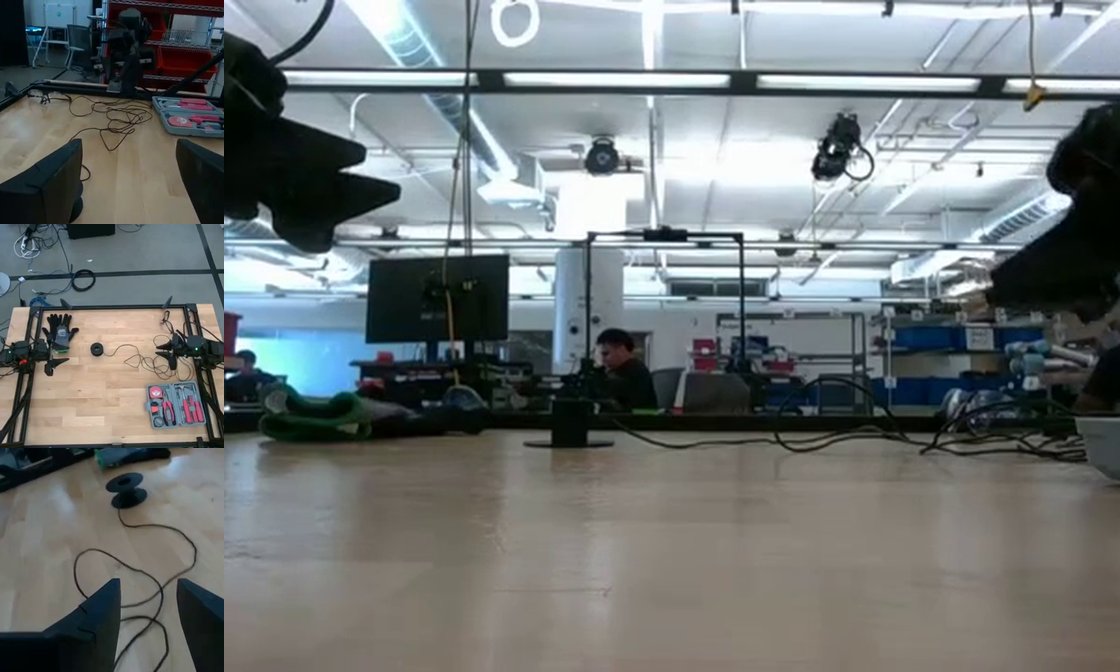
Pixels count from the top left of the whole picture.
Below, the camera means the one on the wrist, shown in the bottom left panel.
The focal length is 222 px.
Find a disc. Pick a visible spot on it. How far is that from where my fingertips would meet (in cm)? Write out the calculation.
Where the fingertips would meet: at (149, 588), depth ≈ 10.9 cm
Disc: at (126, 488), depth ≈ 36.6 cm
Ahead = object depth - fingertip depth = 36.6 - 10.9 = 25.7 cm
Right of the fingertips ≈ -1.3 cm
Down from the fingertips ≈ -12.1 cm
Straight-line distance = √(ahead² + right² + down²) = √(25.7² + (-1.3)² + (-12.1)²) = 28.4 cm
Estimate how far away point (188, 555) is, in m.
0.259
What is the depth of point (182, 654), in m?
0.179
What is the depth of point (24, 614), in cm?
26.1
